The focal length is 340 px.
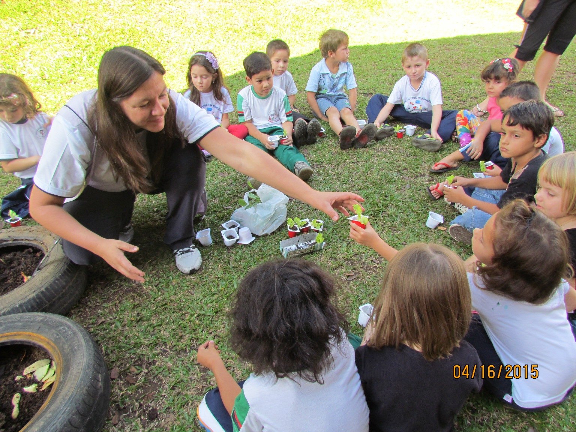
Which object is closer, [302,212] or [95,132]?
[95,132]

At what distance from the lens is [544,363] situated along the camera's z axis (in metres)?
1.56

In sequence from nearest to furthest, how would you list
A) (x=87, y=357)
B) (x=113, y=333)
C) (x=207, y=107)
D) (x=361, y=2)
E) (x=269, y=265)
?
1. (x=269, y=265)
2. (x=87, y=357)
3. (x=113, y=333)
4. (x=207, y=107)
5. (x=361, y=2)

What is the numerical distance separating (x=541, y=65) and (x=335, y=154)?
2.87 meters

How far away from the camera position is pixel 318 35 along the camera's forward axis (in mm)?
9211

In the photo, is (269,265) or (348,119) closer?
(269,265)

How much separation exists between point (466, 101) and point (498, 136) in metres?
1.78

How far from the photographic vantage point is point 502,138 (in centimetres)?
267

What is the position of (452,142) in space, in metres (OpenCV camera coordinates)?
(2.10, -0.94, 4.27)

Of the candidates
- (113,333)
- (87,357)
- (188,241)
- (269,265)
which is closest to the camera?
(269,265)

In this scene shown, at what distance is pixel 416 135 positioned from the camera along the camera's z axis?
14.8ft

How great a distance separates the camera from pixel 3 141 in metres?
3.13

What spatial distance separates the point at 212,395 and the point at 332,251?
4.82 ft

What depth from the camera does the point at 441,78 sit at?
19.5ft

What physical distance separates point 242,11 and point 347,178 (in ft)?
26.5

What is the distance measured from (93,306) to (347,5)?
11.4m

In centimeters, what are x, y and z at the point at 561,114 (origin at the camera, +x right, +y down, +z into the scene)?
(366, -136, 449)

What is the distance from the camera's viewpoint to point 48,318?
1998 mm

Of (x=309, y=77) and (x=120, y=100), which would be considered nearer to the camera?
(x=120, y=100)

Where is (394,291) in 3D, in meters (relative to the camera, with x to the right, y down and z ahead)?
(0.46, 0.33, 1.47)

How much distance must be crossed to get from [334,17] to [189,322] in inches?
407

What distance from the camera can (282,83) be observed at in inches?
188

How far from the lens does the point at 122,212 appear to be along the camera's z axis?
268 centimetres
